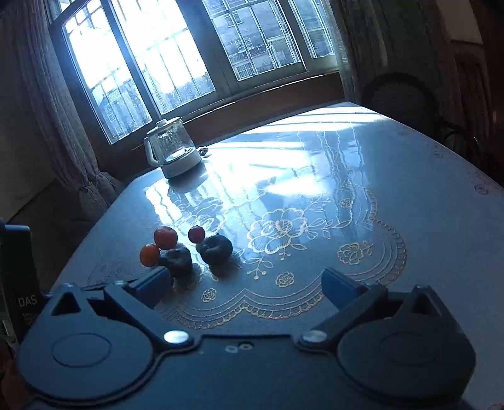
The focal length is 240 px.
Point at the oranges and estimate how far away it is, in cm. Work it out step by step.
Location: (149, 254)
Edges: (148, 267), (150, 243)
Size in the image = √((150 − 148)² + (267 − 243)²) = 24 px
Physical size ≈ 3.7 cm
Depth = focal length × physical size / size in the image = 240 × 3.7 / 24 = 37.0 cm
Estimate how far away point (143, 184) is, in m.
0.804
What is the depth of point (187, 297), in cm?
27.6
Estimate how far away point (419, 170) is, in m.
0.292
